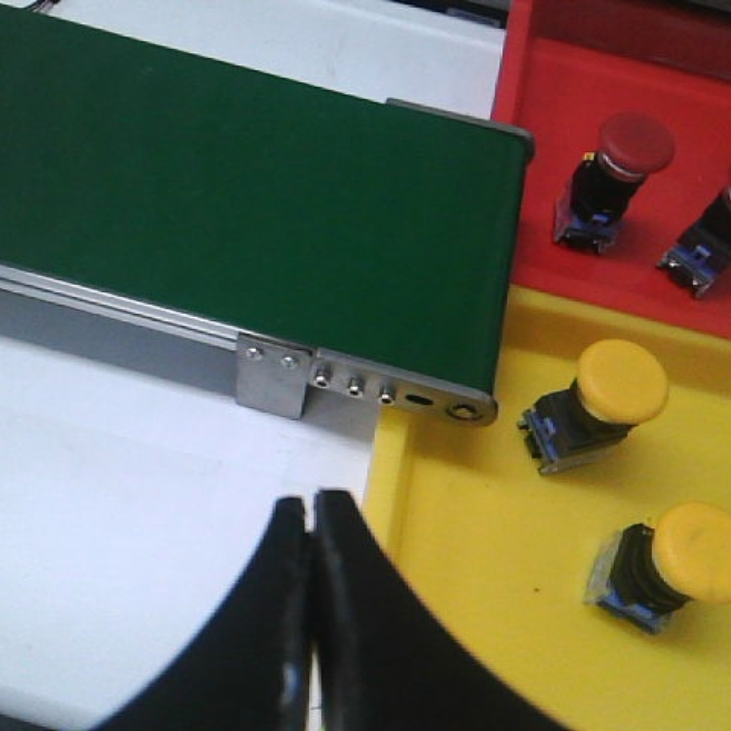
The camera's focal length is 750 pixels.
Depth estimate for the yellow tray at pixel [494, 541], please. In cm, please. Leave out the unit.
34.6
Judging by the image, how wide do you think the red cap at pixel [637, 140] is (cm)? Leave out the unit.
3.7
